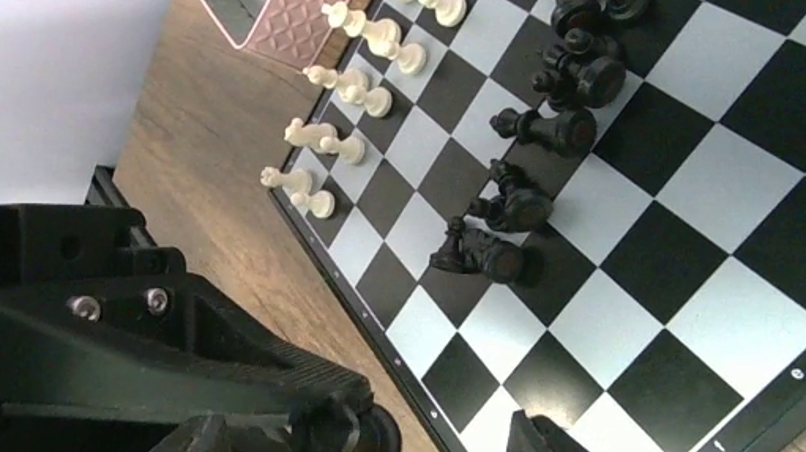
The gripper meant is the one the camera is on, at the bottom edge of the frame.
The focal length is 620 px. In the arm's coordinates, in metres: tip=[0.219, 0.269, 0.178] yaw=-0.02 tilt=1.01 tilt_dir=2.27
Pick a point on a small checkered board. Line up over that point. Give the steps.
Small checkered board: pixel (688, 329)
Going straight down, the gripper lands at: (711, 418)
Offset right in the image ≈ -0.004 m
Offset up in the image ≈ 0.028 m
Image right, in the arm's axes = (cos(yaw), sin(yaw)) = (cos(-0.02), sin(-0.02)) = (1.000, -0.020)
Image up, in the arm's axes = (-sin(yaw), cos(yaw)) = (0.020, 1.000)
Move = offset right × image right + offset up × image up = -0.004 × (1.000, -0.020) + 0.028 × (0.020, 1.000) = (-0.003, 0.028) m
New position = tip + move = (0.219, 0.269) + (-0.003, 0.028) = (0.216, 0.297) m
Distance to move = √((-0.003)² + 0.028²) = 0.028 m
Lined up to begin with (within 0.02 m)? 0.028 ≥ 0.02, so no
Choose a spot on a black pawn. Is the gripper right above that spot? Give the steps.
Black pawn: pixel (630, 0)
Going straight down, the gripper lands at: (711, 418)
Offset right in the image ≈ -0.004 m
Offset up in the image ≈ 0.147 m
Image right, in the arm's axes = (cos(yaw), sin(yaw)) = (cos(-0.02), sin(-0.02)) = (1.000, -0.020)
Image up, in the arm's axes = (-sin(yaw), cos(yaw)) = (0.020, 1.000)
Move = offset right × image right + offset up × image up = -0.004 × (1.000, -0.020) + 0.147 × (0.020, 1.000) = (-0.001, 0.147) m
New position = tip + move = (0.219, 0.269) + (-0.001, 0.147) = (0.218, 0.416) m
Distance to move = √((-0.001)² + 0.147²) = 0.147 m
Lined up (within 0.02 m)? 0.147 ≥ 0.02, so no
